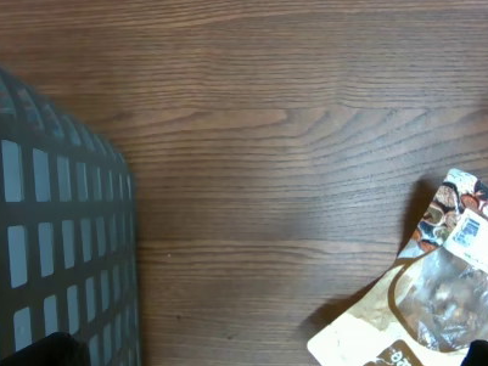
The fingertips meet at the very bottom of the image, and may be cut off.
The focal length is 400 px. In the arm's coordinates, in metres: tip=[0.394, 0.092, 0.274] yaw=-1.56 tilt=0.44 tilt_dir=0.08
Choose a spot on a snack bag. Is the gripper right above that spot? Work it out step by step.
Snack bag: pixel (478, 264)
Spot straight below the gripper: (278, 247)
Offset right in the picture ≈ 0.166 m
Offset up in the picture ≈ -0.008 m
Picture right, in the arm's axes = (cos(yaw), sin(yaw)) = (cos(-1.56), sin(-1.56)) = (0.011, -1.000)
Picture up, in the arm's axes = (-sin(yaw), cos(yaw)) = (1.000, 0.011)
Move = offset right × picture right + offset up × picture up = 0.166 × (0.011, -1.000) + (-0.008) × (1.000, 0.011) = (-0.006, -0.166) m
Goal = tip + move = (0.394, 0.092) + (-0.006, -0.166) = (0.388, -0.074) m
Distance to move = √((-0.006)² + (-0.166)²) = 0.166 m
Lined up (within 0.02 m)? 0.166 ≥ 0.02, so no
